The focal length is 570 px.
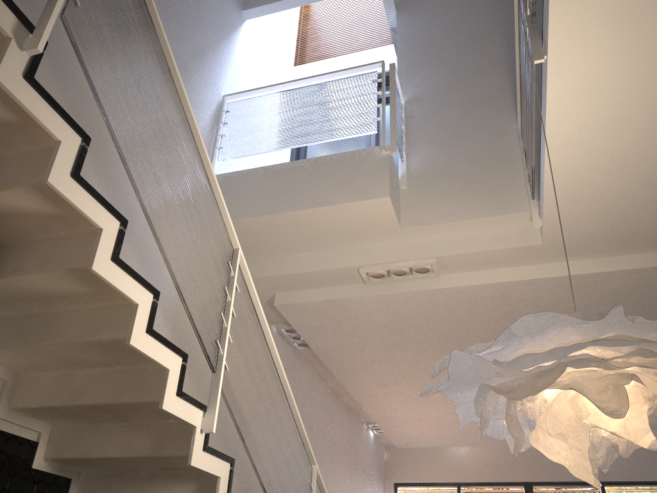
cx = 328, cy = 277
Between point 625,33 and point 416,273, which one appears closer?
point 625,33

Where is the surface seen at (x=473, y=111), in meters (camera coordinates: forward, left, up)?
(4.99, -1.28, 1.46)

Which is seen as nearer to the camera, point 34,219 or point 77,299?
point 34,219

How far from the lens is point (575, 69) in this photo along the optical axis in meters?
2.94

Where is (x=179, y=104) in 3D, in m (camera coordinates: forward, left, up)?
(2.66, 0.70, 0.81)

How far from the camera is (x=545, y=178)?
3703 mm

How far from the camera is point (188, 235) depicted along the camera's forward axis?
2612mm

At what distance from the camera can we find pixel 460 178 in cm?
469

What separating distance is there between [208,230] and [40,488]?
152cm

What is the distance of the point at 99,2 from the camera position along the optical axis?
2.16m

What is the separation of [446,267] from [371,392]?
121 inches

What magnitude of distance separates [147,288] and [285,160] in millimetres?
4512

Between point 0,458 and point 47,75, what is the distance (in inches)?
80.6

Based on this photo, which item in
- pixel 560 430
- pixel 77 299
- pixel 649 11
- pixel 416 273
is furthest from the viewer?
pixel 416 273

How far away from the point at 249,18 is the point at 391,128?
2.60 meters

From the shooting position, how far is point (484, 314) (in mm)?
5204

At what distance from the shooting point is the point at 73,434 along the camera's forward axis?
2846 mm

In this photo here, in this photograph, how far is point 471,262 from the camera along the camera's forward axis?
466 centimetres

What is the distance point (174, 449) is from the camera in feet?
8.65

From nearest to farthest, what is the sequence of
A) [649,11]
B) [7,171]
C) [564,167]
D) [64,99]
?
[7,171] → [649,11] → [64,99] → [564,167]

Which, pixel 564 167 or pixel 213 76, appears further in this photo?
pixel 213 76

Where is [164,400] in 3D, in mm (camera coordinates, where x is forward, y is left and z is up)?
(2379, 687, -513)

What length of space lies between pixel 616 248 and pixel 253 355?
2.98 meters
